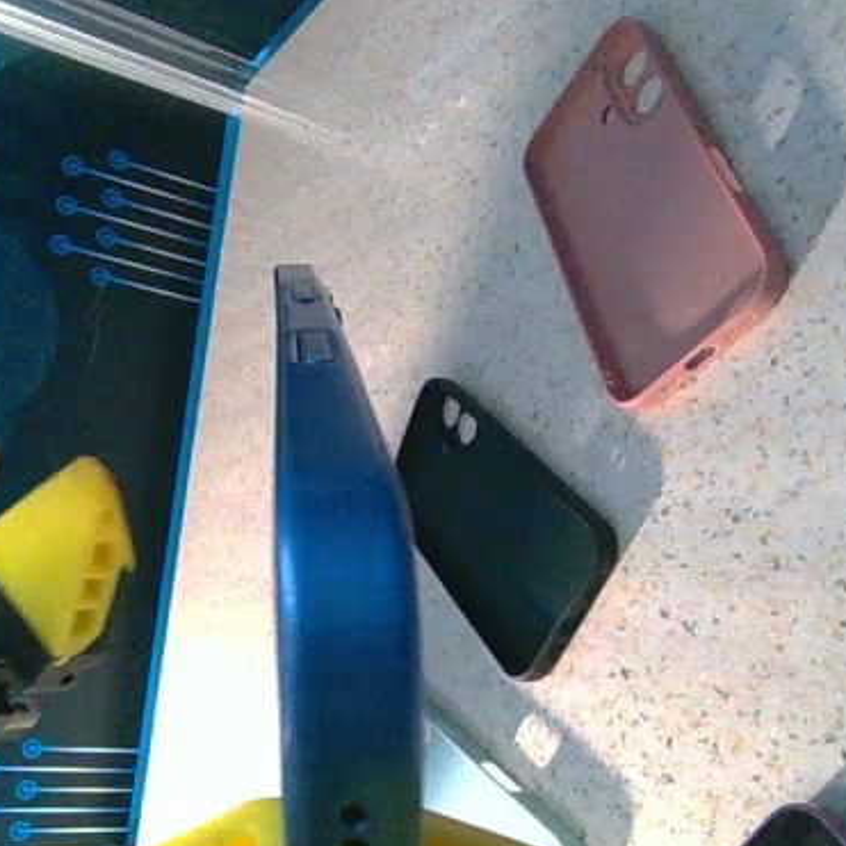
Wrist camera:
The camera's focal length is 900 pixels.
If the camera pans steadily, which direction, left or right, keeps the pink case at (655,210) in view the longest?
right
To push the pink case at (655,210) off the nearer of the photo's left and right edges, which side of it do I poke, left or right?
left
